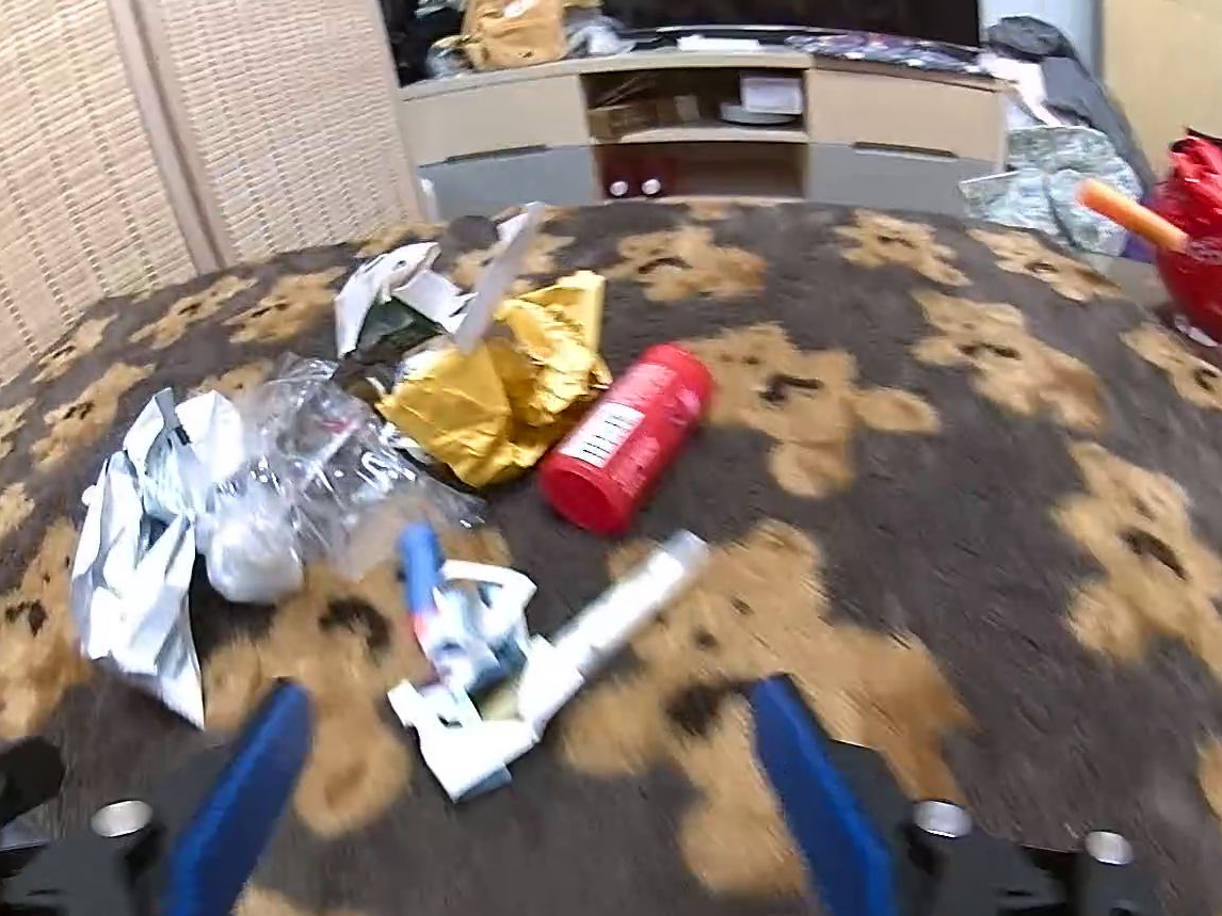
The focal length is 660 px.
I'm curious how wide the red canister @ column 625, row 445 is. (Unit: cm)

3.6 cm

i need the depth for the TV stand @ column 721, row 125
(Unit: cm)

130.3 cm

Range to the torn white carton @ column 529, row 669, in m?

0.172 m

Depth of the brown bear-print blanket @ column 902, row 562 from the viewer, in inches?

7.7 in

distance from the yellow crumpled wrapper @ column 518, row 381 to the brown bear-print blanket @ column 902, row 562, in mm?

154 mm

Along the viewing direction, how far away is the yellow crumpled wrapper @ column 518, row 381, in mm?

245 mm

